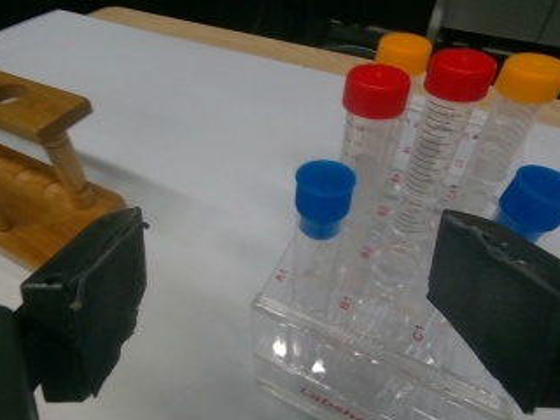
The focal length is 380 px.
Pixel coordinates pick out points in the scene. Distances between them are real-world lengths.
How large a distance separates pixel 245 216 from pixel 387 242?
120 millimetres

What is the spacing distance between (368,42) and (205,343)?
2034 millimetres

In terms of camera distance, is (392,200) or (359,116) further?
(392,200)

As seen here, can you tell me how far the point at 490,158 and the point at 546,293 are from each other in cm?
12.2

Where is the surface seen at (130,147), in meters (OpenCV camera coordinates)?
(-0.123, -0.051, 0.304)

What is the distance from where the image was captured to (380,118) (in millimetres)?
126

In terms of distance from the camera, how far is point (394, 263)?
0.477 ft

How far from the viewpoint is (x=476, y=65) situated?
13.1cm

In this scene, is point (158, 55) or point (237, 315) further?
point (158, 55)

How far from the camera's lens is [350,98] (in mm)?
127

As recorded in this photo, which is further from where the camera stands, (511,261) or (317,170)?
(317,170)

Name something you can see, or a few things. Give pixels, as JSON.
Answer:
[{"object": "clear plastic rack", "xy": [370, 366]}]

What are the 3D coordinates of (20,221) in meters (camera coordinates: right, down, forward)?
(-0.161, 0.007, 0.222)

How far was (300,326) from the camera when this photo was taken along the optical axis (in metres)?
0.12

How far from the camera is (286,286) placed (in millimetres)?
135

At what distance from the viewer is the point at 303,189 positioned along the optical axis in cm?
10.2

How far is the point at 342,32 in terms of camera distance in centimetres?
201.8

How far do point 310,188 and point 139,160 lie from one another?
0.744ft
